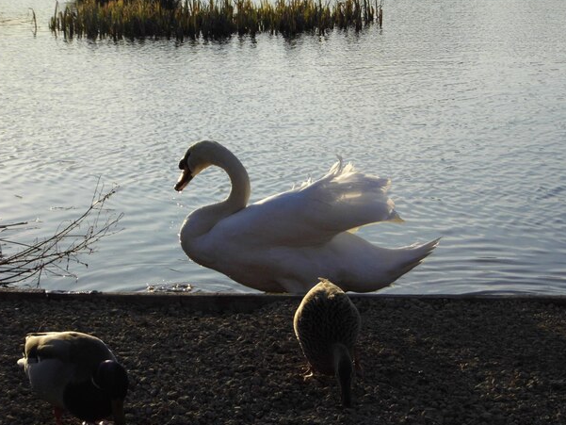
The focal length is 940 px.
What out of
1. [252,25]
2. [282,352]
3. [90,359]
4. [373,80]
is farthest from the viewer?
[252,25]

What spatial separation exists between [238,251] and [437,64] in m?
13.8

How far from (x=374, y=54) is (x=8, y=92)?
849cm

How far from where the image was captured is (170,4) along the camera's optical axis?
97.0ft

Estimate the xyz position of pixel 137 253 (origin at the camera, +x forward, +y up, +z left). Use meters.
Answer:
(8.79, -0.38, 1.37)

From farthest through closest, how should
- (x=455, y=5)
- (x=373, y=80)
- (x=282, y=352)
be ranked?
(x=455, y=5)
(x=373, y=80)
(x=282, y=352)

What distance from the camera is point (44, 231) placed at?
9.37 metres

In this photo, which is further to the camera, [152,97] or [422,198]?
[152,97]

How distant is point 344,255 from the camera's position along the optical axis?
6.51 meters

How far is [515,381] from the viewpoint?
460cm

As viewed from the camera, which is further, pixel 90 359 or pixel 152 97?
pixel 152 97

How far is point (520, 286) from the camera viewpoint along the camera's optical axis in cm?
793

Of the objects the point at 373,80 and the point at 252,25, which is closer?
the point at 373,80

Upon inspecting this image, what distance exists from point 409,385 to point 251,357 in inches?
34.0

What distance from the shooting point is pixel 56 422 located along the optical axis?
4.28 meters

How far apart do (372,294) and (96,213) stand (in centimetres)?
471

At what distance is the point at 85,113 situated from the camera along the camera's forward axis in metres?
15.2

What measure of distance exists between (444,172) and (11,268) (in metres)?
5.46

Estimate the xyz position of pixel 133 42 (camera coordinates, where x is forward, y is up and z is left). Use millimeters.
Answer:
(25197, 4563, 4031)

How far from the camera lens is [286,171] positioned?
1112 centimetres

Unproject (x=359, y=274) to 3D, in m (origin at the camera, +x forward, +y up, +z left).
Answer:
(6.42, -0.43, -0.52)

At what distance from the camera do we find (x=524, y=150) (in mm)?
11980

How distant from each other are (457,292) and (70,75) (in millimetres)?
13334
